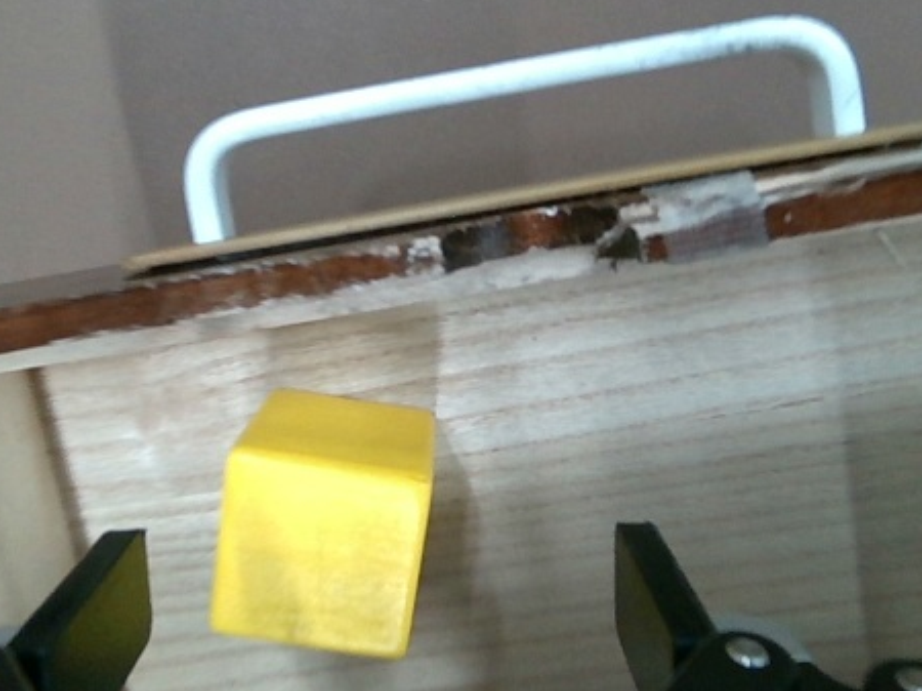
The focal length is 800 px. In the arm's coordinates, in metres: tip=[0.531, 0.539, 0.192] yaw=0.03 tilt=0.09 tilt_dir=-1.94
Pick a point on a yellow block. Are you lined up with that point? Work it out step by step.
Yellow block: pixel (328, 474)
Going straight down, the gripper lands at: (390, 491)
Offset right in the picture ≈ -0.014 m
Offset up in the picture ≈ 0.004 m
Picture right, in the arm's axes = (cos(yaw), sin(yaw)) = (cos(0.03), sin(0.03)) = (1.000, 0.030)
Picture up, in the arm's axes = (-sin(yaw), cos(yaw)) = (-0.030, 1.000)
Move = offset right * picture right + offset up * picture up = -0.014 * (1.000, 0.030) + 0.004 * (-0.030, 1.000) = (-0.014, 0.004) m
New position = tip + move = (0.531, 0.539) + (-0.014, 0.004) = (0.517, 0.543) m
Length of the move = sqrt((-0.014)^2 + 0.004^2) = 0.015 m
Lined up (within 0.02 m)? 0.015 < 0.02, so yes
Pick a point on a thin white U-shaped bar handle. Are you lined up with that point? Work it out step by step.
Thin white U-shaped bar handle: pixel (806, 37)
Going straight down, the gripper lands at: (390, 491)
Offset right in the picture ≈ 0.098 m
Offset up in the picture ≈ 0.102 m
Picture right, in the arm's axes = (cos(yaw), sin(yaw)) = (cos(0.03), sin(0.03)) = (1.000, 0.030)
Picture up, in the arm's axes = (-sin(yaw), cos(yaw)) = (-0.030, 1.000)
Move = offset right * picture right + offset up * picture up = 0.098 * (1.000, 0.030) + 0.102 * (-0.030, 1.000) = (0.095, 0.105) m
New position = tip + move = (0.531, 0.539) + (0.095, 0.105) = (0.626, 0.644) m
Length of the move = sqrt(0.095^2 + 0.105^2) = 0.142 m
Lined up (within 0.02 m)? 0.142 >= 0.02, so no
